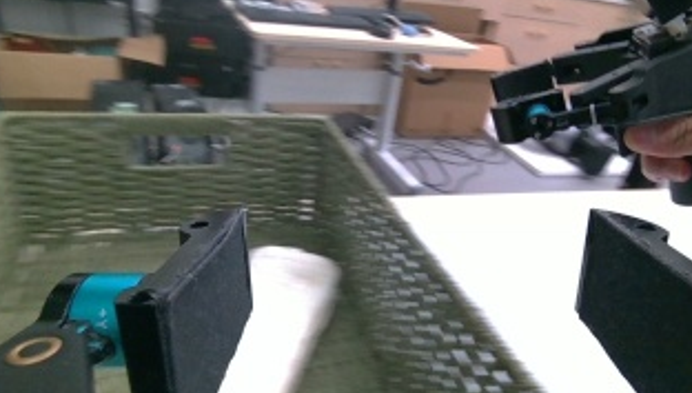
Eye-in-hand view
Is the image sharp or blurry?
Somewhat blurry, with motion blur
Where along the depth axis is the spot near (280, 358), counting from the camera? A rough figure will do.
0.3 metres.
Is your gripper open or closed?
Open
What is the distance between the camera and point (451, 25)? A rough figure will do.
2.8 metres.
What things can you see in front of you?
Green woven basket, white object, tables, cardboard boxes, cables, another gripper, a hand
